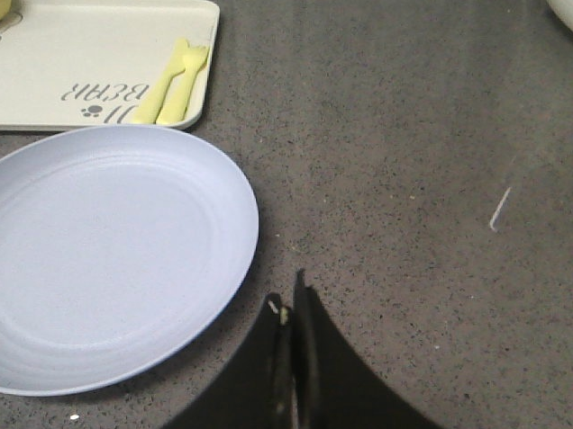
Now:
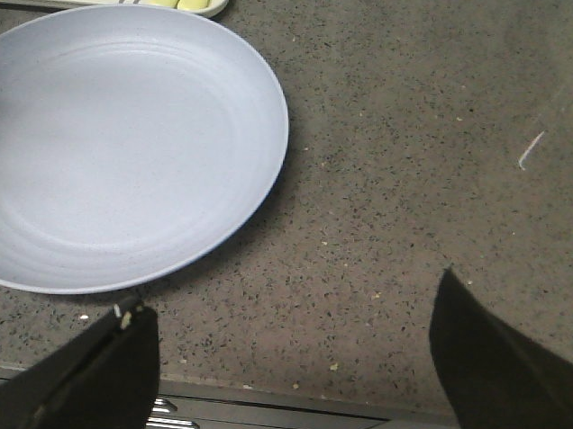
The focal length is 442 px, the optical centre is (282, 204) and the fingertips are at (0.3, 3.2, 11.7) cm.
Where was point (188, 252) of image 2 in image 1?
[172, 343]
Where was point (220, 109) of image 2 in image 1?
[197, 207]
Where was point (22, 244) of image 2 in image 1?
[16, 350]
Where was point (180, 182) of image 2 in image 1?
[163, 277]
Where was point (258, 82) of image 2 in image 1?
[228, 180]
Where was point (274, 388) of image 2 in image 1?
out of view
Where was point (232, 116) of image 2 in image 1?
[208, 212]
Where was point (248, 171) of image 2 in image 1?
[225, 261]
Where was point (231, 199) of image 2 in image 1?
[210, 288]
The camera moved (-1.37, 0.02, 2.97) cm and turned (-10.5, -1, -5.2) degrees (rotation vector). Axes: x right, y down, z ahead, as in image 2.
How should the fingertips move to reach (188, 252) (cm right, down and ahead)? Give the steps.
Match in image 1: (172, 343)
Lens distortion: small, but there's too little parallax to triangulate reliably
Depth ~ 24.2 cm
Right of the camera = (x - centre x) * depth / focal length = (188 - 282) * 24.2 / 442 = -5.1 cm
Down from the camera = (y - centre y) * depth / focal length = (252 - 204) * 24.2 / 442 = 2.6 cm
Offset = (right, down, depth) - fingertips = (-5.1, 2.6, 24.2) - (0.3, 3.2, 11.7) = (-5.4, -0.6, 12.5) cm
Would closing now pinch that exact spot? no
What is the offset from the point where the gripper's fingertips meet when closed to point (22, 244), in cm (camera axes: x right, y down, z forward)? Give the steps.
Match in image 1: (16, 350)
Lens distortion: small
With the camera's turn undone = (16, 350) rotated by (10.5, 1, 5.2) degrees = (28, 241)
Shift in x = 28 - 22 = 6 px, too small to triangulate
Depth ~ 25.4 cm
Right of the camera ~ -14.7 cm
Down from the camera ~ 2.3 cm
Offset = (right, down, depth) - fingertips = (-14.7, 2.3, 25.4) - (0.3, 3.2, 11.7) = (-15.0, -0.9, 13.7) cm
Would closing now pinch that exact spot? no
